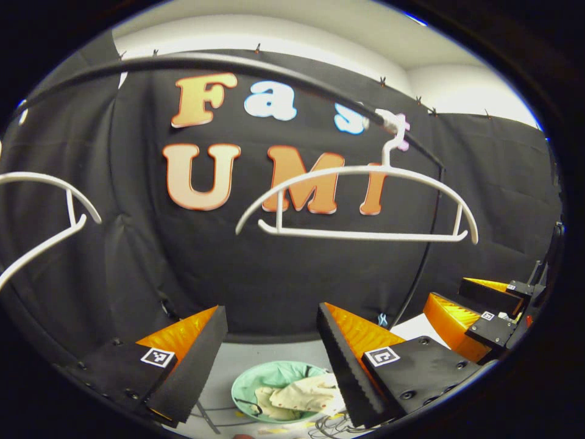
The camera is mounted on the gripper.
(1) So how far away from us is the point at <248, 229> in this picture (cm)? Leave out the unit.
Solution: 81.4
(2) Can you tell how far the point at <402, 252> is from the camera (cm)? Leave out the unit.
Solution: 99.9
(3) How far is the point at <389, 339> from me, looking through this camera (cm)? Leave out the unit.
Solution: 7.4
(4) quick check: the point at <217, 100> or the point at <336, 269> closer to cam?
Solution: point at <217, 100>
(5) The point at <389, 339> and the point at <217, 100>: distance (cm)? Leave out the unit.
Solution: 91.4
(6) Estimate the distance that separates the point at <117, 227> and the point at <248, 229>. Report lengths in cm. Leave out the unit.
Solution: 60.7
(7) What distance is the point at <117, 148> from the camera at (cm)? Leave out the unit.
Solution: 53.4
